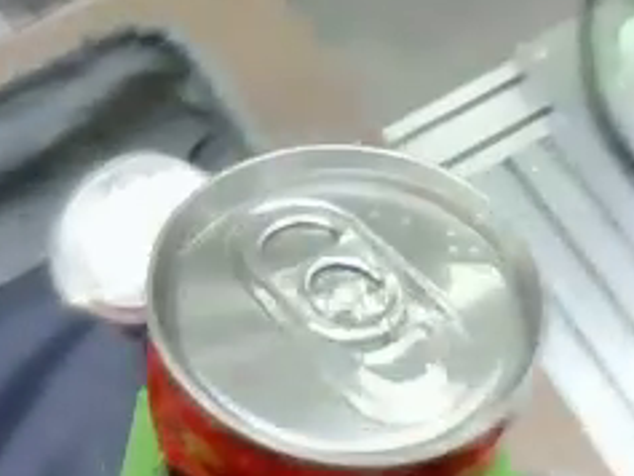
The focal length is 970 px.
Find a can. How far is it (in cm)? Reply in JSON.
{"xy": [343, 298], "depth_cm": 11.8}
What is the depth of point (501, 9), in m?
1.59
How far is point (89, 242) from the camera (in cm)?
28.5
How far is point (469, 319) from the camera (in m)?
0.12
